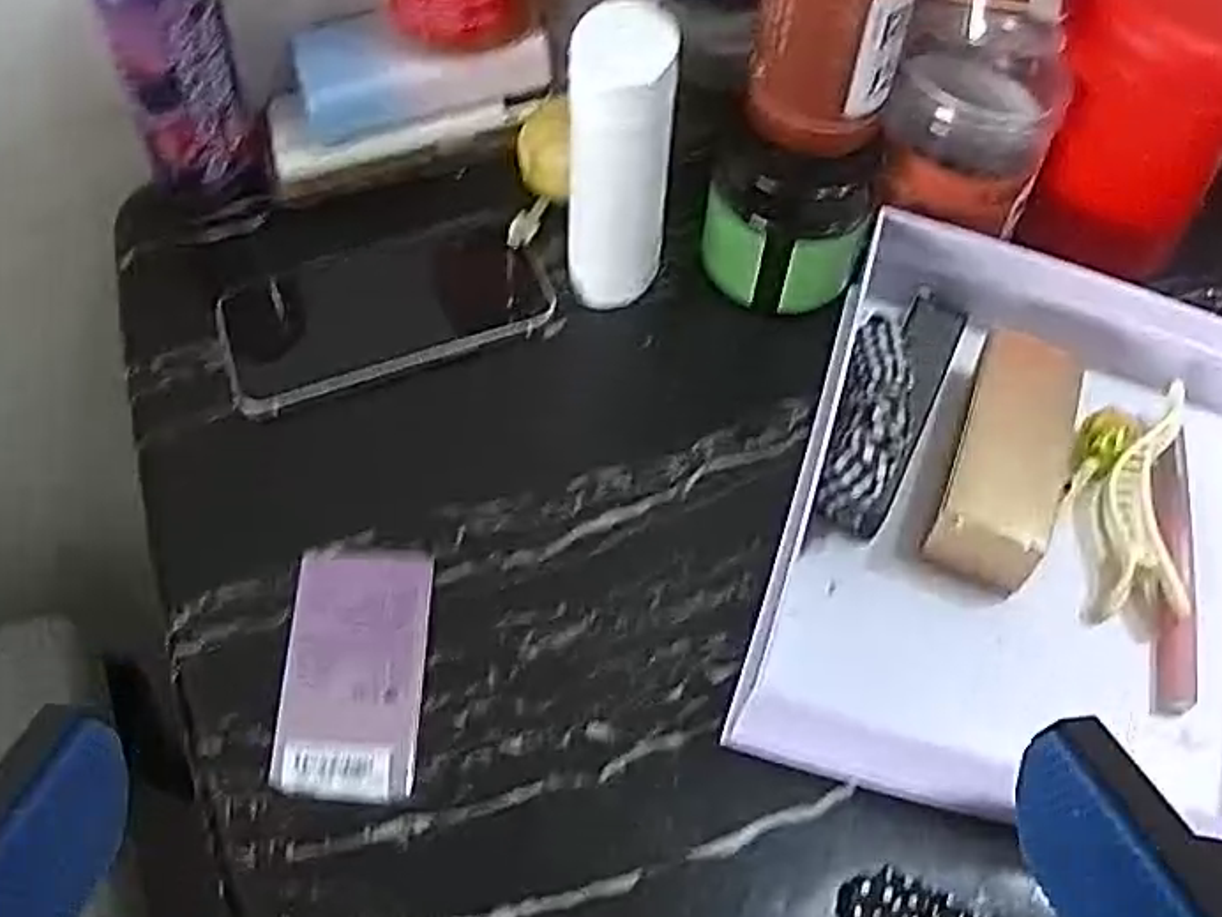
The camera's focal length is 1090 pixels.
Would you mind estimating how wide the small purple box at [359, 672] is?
approximately 5.0 cm
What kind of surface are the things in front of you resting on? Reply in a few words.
A black marble-patterned tabletop
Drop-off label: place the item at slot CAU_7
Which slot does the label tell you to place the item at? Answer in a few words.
Slot CAU_7
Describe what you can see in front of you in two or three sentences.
A dark, veined tabletop holds a phone lying flat, a small purple box with a barcode and a row of bottles and jars along the back. On the right is a shallow pale box containing a gold box, a yellowish hair clip and a few other small items. Two blue gripper fingers show at the bottom corners.
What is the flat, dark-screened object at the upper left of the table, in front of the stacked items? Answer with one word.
Phone
